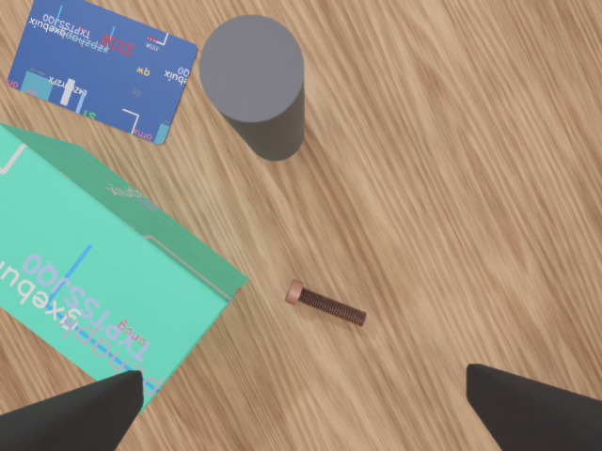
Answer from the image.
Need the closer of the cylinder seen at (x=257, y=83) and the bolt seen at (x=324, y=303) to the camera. cylinder
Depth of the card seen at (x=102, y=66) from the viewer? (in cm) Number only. 16.3
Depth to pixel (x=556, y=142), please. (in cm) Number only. 16.3
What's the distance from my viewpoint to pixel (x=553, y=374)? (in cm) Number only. 16.8
